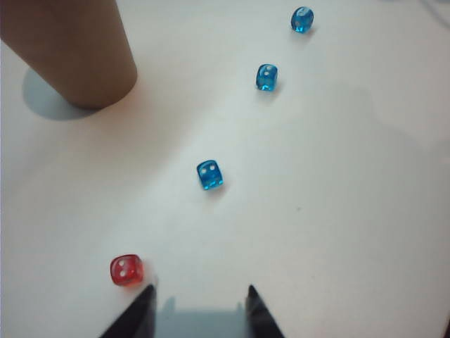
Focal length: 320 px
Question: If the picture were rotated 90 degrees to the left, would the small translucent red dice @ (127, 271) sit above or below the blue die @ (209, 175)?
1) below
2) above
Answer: 1) below

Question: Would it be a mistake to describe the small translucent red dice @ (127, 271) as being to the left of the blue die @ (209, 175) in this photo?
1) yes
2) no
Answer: 2) no

